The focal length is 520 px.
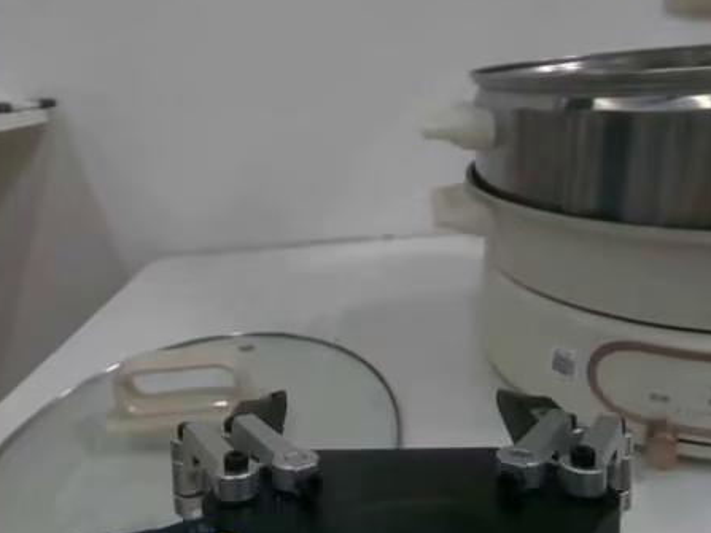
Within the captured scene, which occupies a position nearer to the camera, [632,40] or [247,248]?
[632,40]

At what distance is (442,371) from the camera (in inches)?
16.48

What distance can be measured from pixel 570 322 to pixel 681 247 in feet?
0.258

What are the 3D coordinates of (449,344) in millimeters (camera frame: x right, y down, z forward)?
(82, 68, 454)

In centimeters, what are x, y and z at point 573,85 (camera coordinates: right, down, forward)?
(11.0, -9.2, 26.3)

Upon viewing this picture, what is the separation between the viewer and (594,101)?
256 mm

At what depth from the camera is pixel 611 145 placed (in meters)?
0.257

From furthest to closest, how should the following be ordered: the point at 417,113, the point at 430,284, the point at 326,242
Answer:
the point at 326,242 → the point at 417,113 → the point at 430,284

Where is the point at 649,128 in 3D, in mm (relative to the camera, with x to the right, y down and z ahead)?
(138, -65, 242)

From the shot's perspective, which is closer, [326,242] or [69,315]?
[326,242]

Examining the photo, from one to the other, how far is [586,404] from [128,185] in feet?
2.063

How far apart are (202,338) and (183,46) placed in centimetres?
36.9

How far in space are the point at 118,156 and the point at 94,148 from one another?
3.2 cm

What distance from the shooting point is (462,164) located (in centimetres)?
68.0

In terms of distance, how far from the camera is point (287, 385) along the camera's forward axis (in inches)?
16.31

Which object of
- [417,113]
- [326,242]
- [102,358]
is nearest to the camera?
[102,358]

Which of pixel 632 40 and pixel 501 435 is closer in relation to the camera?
pixel 501 435

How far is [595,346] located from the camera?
301 mm

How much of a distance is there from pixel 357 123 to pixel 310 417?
1.355 ft

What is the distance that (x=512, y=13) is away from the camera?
0.610 metres

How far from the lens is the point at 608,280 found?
285mm

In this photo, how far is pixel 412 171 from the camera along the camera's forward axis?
686 mm

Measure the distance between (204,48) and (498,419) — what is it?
1.796 feet
